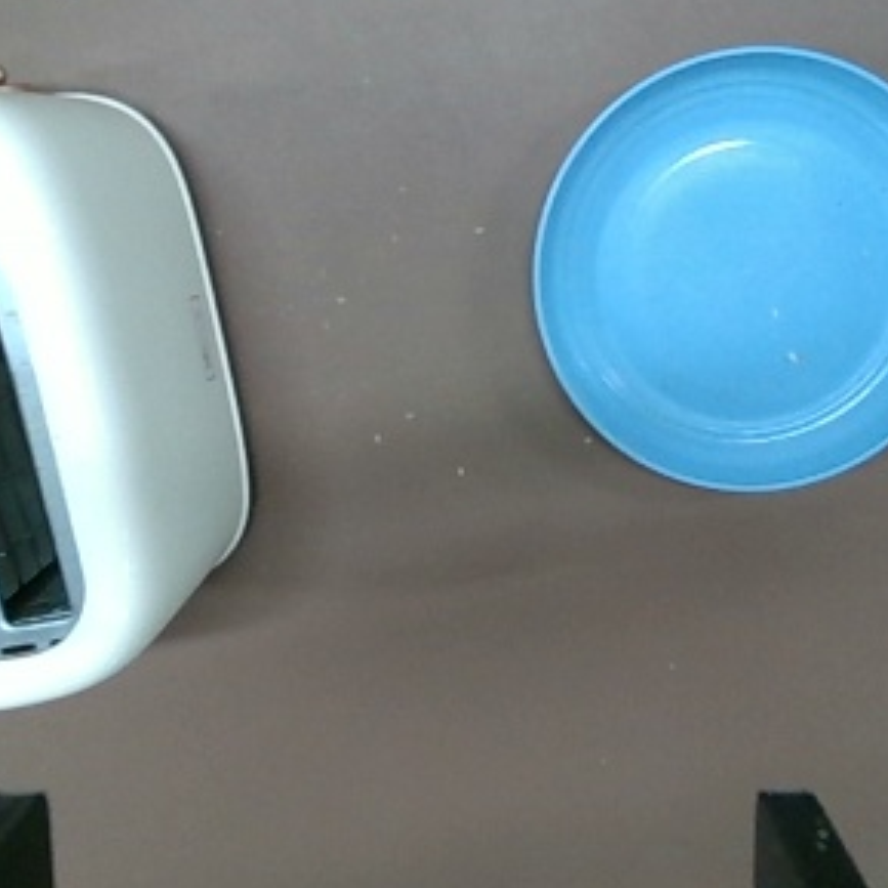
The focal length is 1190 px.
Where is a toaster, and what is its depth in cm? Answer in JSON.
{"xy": [4, 231], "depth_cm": 39.8}
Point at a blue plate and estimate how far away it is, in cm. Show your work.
Location: (757, 247)
Endpoints: (757, 47), (757, 490)
Apparent span = 490 - 47 = 443 px
Physical span ≈ 19.9 cm
Depth = focal length · physical span / apparent span = 1190 · 19.9 / 443 = 53.5 cm
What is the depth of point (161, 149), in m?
0.529
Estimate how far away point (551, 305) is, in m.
0.539
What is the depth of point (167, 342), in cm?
47.3
